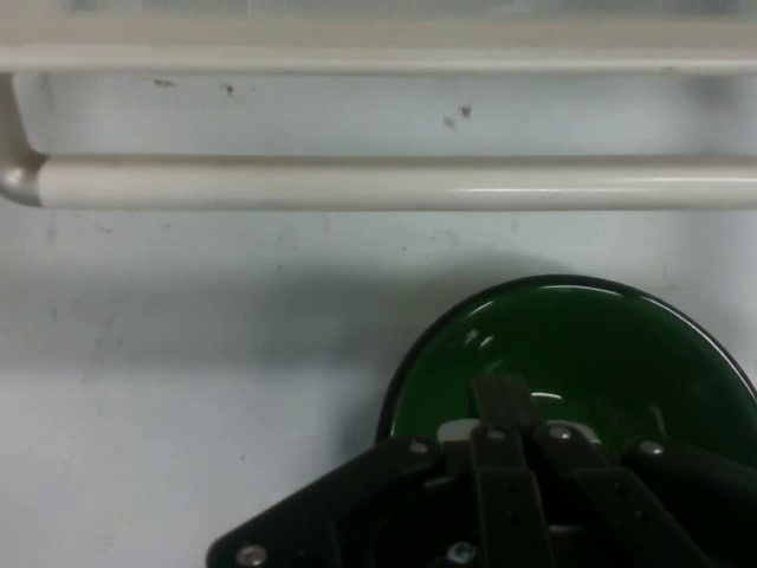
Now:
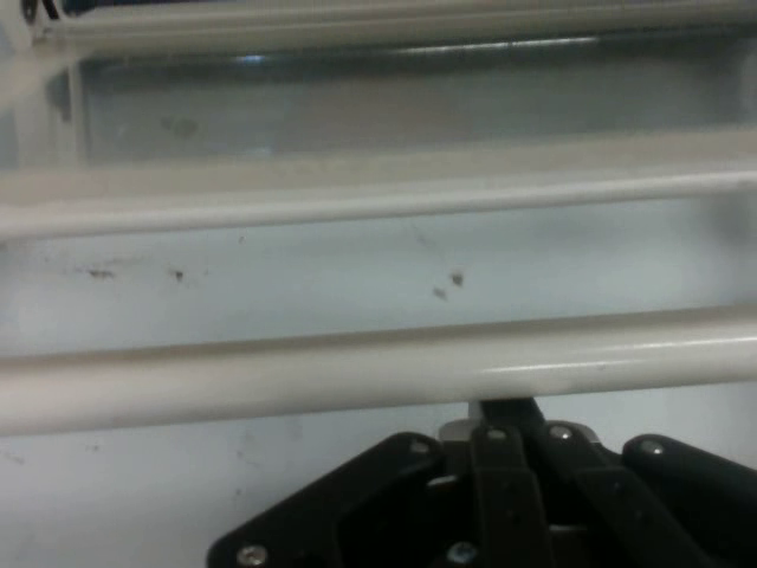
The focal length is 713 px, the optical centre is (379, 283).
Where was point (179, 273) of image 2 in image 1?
[229, 88]
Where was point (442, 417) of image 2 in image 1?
[442, 223]
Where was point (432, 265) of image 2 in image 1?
[445, 98]
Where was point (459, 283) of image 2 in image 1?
[467, 115]
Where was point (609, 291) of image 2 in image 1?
[592, 131]
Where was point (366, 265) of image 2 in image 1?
[389, 94]
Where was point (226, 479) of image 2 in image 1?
[271, 258]
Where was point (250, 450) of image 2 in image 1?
[289, 237]
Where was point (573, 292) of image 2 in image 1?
[561, 130]
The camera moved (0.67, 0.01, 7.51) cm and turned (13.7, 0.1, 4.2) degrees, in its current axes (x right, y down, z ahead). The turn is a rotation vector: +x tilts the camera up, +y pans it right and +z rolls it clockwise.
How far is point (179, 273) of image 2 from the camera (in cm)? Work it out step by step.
Match in image 1: (229, 88)
Lens distortion: small
Corrected for the turn = (229, 88) rotated by (-13.7, -0.1, -4.2) degrees = (225, 274)
Disparity in x = 225 - 179 = 46 px
Pixels from centre = 225 - 379 = -154 px
Depth = (focal length × move right - pixels from centre × move ahead) / disparity = (713 × 0.67 - (-154) × 7.51) / 46 = (477.71 - (-1156.54)) / 46 = 1634.25 / 46 = 35.5 cm
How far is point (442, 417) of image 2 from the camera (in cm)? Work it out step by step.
Match in image 1: (442, 223)
Lens distortion: small
Corrected for the turn = (442, 223) rotated by (-13.7, -0.1, -4.2) degrees = (443, 390)
Disparity in y = 390 - 417 = -27 px
Pixels from centre = 390 - 283 = 107 px
Depth = (focal length × move down - pixels from centre × move ahead) / disparity = (713 × 0.01 - 107 × 7.51) / (-27) = (7.13 - 803.57) / (-27) = -796.44 / (-27) = 29.5 cm
